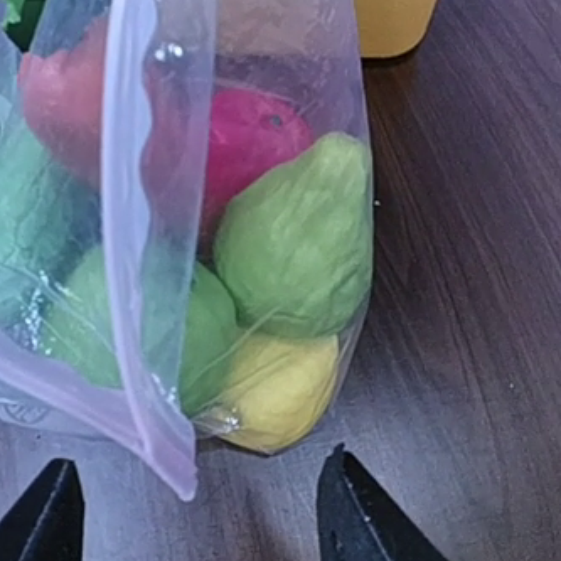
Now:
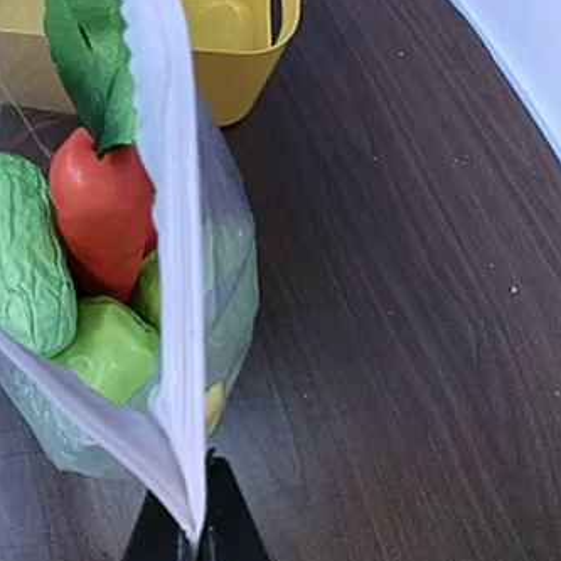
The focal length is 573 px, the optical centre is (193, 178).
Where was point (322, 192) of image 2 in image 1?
[518, 129]
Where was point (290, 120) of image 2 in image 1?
[471, 50]
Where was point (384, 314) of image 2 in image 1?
out of view
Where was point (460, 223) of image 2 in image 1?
out of view
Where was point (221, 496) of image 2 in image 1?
on the gripper
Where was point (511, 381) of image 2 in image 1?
out of view
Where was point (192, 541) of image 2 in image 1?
on the gripper
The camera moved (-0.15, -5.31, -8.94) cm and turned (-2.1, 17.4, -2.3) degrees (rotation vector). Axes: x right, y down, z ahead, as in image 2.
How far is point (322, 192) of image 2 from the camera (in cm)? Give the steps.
In image 1: (518, 129)
Lens distortion: too large to triangulate
Estimated depth ≈ 48.8 cm
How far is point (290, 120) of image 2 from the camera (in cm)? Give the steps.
In image 1: (471, 50)
Lens distortion: too large to triangulate
Estimated depth ≈ 52.5 cm
